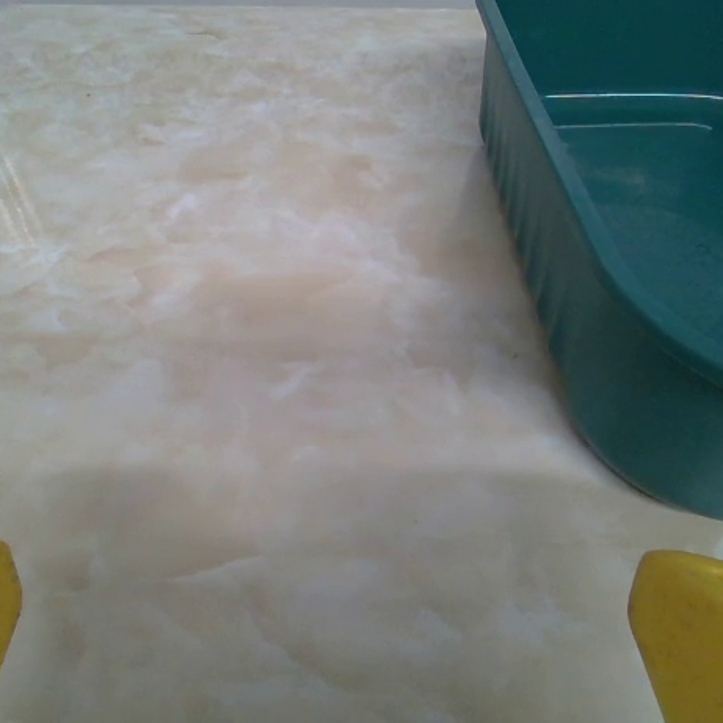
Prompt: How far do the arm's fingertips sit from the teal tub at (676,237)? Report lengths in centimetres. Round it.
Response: Distance from the claw tips to the teal tub at (676,237) is estimated at 21 cm.

